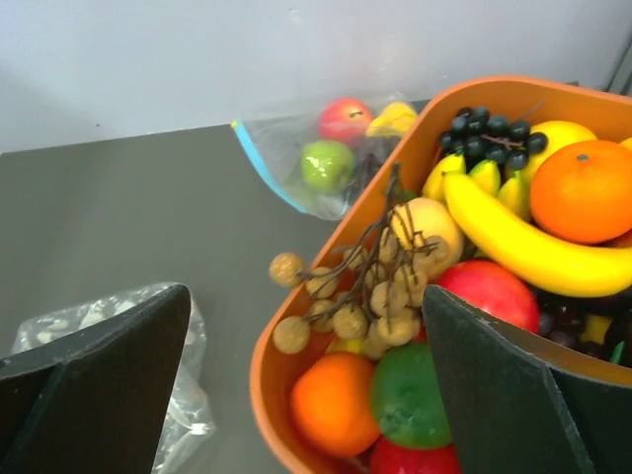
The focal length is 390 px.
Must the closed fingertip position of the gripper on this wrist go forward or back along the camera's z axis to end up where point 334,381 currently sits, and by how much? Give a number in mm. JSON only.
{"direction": "forward", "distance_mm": 134}

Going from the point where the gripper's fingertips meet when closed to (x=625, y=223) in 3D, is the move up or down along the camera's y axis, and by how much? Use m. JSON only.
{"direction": "up", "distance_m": 0.031}

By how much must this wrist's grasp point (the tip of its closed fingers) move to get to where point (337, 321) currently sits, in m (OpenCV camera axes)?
(0.020, 0.043, 0.153)

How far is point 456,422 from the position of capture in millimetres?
115

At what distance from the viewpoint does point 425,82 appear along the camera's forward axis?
22.59 inches

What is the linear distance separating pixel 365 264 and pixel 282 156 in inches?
9.88

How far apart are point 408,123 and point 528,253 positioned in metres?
0.29

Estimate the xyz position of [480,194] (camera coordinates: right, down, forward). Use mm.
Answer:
(133, -37, 312)

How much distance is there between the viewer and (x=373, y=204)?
0.35 meters

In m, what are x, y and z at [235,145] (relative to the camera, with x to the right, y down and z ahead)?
(-0.137, -0.162, 0.660)

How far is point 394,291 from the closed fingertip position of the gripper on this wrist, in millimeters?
121

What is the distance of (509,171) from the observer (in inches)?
13.26

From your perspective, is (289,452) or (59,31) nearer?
(289,452)

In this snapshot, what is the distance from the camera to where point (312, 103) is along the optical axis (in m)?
0.63

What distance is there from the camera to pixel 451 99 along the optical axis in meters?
0.37

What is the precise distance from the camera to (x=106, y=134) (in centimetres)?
75.5

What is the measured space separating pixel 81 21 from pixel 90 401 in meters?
0.65

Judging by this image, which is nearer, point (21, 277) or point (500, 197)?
point (500, 197)

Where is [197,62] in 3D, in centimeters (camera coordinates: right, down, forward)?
(-18.2, -27.3, 58.9)

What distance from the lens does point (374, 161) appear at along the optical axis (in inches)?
18.80

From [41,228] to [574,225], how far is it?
78.4cm

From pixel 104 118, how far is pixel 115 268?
0.31 metres

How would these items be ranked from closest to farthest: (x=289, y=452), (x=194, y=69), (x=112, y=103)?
(x=289, y=452) < (x=194, y=69) < (x=112, y=103)

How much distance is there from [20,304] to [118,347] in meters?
0.66

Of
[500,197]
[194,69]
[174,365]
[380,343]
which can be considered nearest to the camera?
[174,365]

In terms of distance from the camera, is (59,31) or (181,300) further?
(59,31)

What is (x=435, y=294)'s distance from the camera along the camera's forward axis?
5.36 inches
